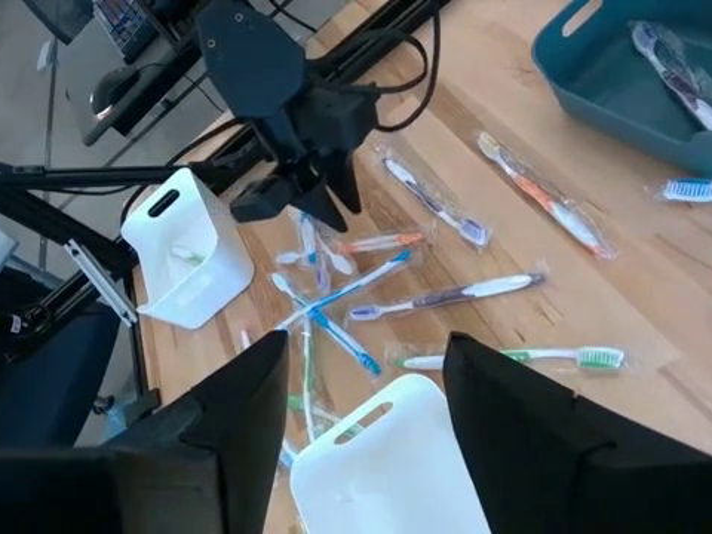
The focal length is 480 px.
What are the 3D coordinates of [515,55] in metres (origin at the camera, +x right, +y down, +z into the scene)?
(0.182, -0.243, 0.564)

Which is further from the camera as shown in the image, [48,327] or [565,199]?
[48,327]

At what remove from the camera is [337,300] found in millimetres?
526

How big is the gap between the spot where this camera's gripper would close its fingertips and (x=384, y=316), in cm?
38.2

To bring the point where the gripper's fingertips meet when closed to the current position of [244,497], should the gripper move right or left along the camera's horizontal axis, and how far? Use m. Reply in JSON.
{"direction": "left", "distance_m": 0.019}

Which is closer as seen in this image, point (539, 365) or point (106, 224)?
point (539, 365)

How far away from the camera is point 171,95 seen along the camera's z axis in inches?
37.54

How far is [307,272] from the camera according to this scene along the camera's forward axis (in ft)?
1.859

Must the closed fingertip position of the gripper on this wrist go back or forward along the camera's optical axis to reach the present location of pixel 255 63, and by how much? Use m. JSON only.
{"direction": "forward", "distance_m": 0.204}

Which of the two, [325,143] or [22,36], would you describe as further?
[22,36]

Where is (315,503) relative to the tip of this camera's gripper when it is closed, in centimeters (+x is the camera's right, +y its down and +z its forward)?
(-3.5, 16.5, 26.0)

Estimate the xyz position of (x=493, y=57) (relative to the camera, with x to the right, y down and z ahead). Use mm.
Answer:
(162, -249, 582)

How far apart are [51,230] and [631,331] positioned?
0.702 metres

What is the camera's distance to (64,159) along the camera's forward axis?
2948mm

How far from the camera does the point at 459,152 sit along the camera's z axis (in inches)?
21.28

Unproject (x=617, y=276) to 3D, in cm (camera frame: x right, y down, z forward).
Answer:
(21.1, 0.8, 40.3)

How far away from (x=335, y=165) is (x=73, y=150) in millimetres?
3121

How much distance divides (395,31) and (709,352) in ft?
1.738

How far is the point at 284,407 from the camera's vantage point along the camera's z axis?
96 millimetres

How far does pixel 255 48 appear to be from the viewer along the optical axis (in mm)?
311

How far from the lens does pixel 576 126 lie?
0.485 meters

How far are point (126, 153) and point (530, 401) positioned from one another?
3060 millimetres

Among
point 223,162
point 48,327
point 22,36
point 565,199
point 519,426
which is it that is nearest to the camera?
point 519,426

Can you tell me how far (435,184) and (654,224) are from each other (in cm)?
20.9

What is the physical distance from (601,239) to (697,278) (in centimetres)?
7.4

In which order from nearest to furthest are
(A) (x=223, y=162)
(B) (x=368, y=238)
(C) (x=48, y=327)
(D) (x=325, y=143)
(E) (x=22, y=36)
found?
(D) (x=325, y=143) < (B) (x=368, y=238) < (A) (x=223, y=162) < (C) (x=48, y=327) < (E) (x=22, y=36)

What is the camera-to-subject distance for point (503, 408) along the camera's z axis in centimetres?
7.9
